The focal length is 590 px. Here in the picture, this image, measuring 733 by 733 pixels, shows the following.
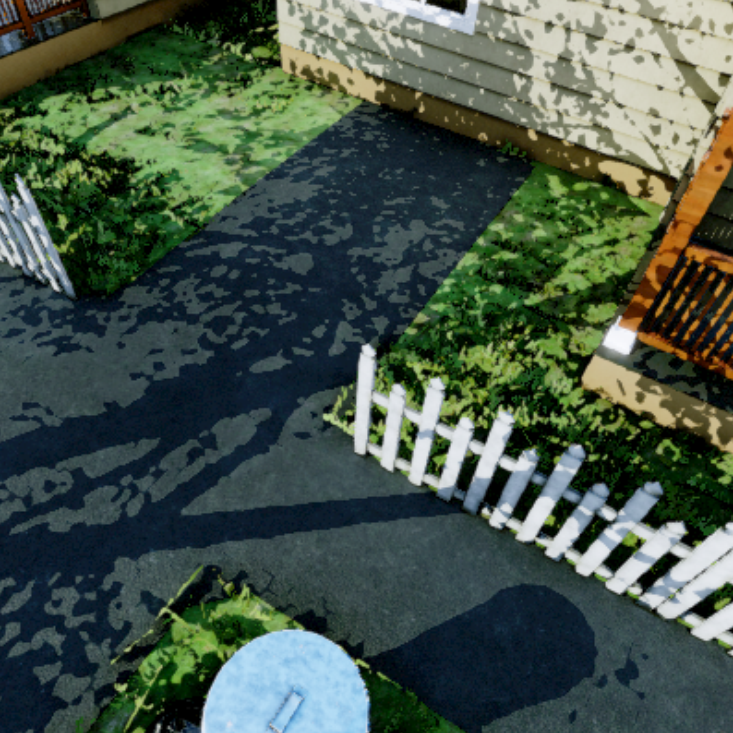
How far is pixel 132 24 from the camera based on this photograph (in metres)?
8.21

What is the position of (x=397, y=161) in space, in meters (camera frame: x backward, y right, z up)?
(-6.66, 0.36, 2.22)

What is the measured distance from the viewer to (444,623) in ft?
11.4

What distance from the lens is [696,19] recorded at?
17.2 ft

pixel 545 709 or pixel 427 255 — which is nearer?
pixel 545 709

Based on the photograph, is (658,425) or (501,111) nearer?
(658,425)

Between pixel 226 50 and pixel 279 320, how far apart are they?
199 inches

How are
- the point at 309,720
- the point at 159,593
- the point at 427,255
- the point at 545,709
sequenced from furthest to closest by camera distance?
the point at 427,255, the point at 159,593, the point at 545,709, the point at 309,720

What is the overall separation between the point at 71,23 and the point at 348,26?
11.4 feet

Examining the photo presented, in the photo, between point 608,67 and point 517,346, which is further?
point 608,67

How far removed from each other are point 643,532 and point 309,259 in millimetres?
3667

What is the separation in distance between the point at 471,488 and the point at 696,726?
1.82 m

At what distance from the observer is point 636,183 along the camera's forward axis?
6.36 m

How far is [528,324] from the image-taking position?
512cm

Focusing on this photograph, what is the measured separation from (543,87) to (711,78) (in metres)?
1.55

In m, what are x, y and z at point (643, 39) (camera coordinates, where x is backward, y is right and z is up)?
(-5.54, 2.53, 2.95)

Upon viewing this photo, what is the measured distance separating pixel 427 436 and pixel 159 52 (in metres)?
7.01

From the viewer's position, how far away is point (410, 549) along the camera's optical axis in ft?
12.4

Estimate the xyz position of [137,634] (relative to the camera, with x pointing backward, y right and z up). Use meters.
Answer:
(-3.38, -1.33, -1.57)

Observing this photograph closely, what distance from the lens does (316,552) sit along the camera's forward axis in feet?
12.3

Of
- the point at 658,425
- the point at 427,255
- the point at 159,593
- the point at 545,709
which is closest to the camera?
the point at 545,709

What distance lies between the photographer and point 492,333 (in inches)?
197

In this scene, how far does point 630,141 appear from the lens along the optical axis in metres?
6.13
